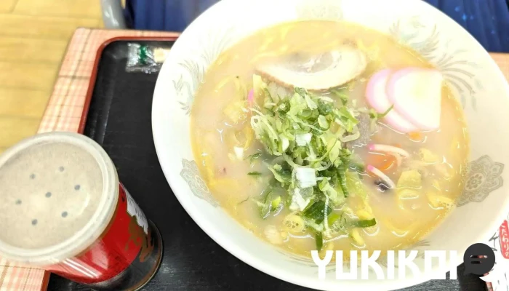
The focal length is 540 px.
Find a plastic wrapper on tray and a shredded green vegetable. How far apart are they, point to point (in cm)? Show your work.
Plastic wrapper on tray: at (145, 58), depth ≈ 38.0 cm
Shredded green vegetable: at (307, 156), depth ≈ 30.5 cm
Offset across the image ≈ 12.6 cm
Depth offset = 38.0 − 30.5 = 7.5 cm
Distance = √(offset across the image² + depth offset²) = √(12.6² + 7.5²) = 14.7 cm
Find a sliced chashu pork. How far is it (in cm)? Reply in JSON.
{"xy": [316, 68], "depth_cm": 36.6}
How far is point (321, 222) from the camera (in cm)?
29.7
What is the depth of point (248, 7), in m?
0.369
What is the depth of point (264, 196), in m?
0.311
